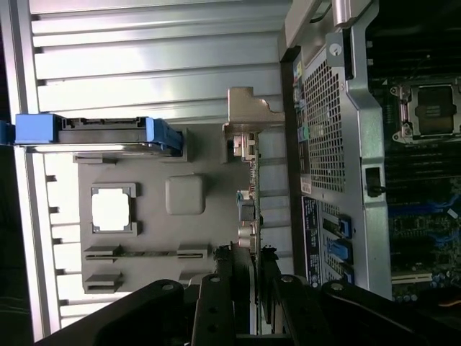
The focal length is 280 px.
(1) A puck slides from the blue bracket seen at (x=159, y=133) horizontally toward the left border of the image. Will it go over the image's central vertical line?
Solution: no
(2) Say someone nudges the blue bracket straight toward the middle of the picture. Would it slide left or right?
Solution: right
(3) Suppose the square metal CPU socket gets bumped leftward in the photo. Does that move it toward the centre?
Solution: no
